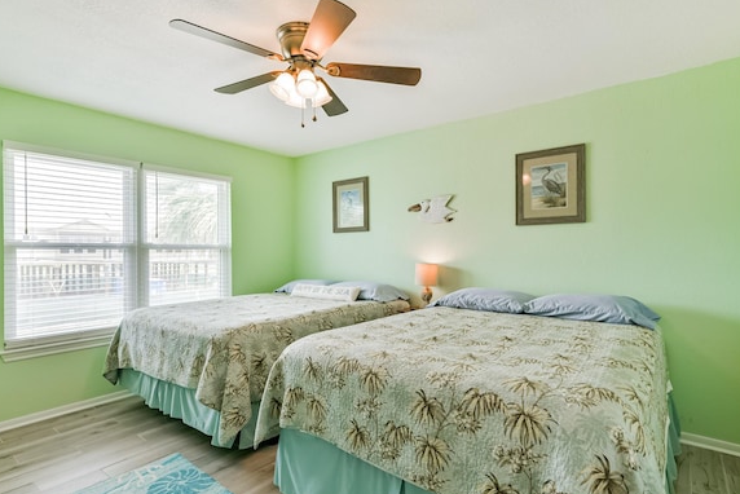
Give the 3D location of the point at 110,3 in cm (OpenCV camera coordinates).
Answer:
(-122, -114, 181)

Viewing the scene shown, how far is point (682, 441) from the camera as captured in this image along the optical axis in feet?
8.10

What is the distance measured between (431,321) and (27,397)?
3.00 meters

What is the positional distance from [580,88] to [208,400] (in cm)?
324

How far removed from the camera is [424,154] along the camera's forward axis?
370cm

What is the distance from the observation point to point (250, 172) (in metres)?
4.35

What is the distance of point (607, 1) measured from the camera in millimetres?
1801

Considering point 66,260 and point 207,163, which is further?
point 207,163

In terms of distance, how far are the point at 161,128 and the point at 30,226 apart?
133 centimetres

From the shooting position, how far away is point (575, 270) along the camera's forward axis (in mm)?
2883

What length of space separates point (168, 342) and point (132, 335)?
0.56 m

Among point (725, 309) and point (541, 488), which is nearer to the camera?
point (541, 488)

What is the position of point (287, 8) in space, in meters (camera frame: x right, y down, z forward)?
(-0.39, -1.13, 1.83)

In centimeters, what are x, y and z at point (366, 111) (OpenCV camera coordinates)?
(-3, -114, 325)

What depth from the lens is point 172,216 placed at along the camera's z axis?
3.66 meters

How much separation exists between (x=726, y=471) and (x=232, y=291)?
13.5 feet

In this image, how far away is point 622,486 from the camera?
3.21 ft

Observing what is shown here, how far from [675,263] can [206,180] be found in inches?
158

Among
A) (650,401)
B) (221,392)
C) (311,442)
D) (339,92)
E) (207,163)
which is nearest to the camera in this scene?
(650,401)

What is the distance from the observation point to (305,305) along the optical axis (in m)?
3.23

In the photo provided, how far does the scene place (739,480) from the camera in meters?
2.04

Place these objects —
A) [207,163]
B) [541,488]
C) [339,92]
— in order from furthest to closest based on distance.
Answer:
1. [207,163]
2. [339,92]
3. [541,488]

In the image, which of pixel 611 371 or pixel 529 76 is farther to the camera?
pixel 529 76
